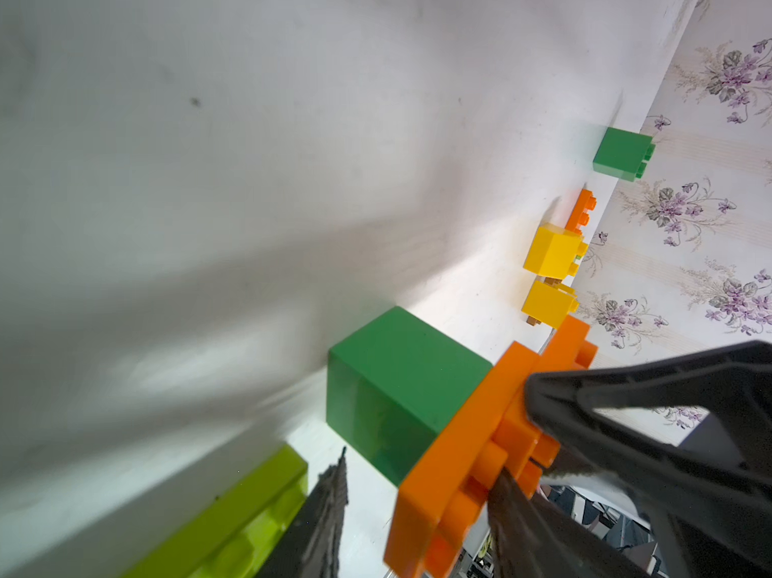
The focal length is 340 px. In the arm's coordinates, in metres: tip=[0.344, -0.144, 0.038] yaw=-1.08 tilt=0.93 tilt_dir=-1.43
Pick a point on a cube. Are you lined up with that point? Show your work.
Cube: pixel (399, 385)
Going straight down, the gripper lands at: (370, 441)
Offset right in the image ≈ 0.011 m
Offset up in the image ≈ 0.018 m
Image right, in the arm's axes = (cos(yaw), sin(yaw)) = (cos(-1.08), sin(-1.08)) = (0.471, -0.882)
Image up, in the arm's axes = (-sin(yaw), cos(yaw)) = (0.882, 0.471)
Move = offset right × image right + offset up × image up = 0.011 × (0.471, -0.882) + 0.018 × (0.882, 0.471) = (0.021, -0.001) m
New position = tip + move = (0.344, -0.144) + (0.021, -0.001) = (0.365, -0.145) m
Length of the move = √(0.021² + (-0.001)²) = 0.021 m
Lined up (within 0.02 m)? 0.021 ≥ 0.02, so no
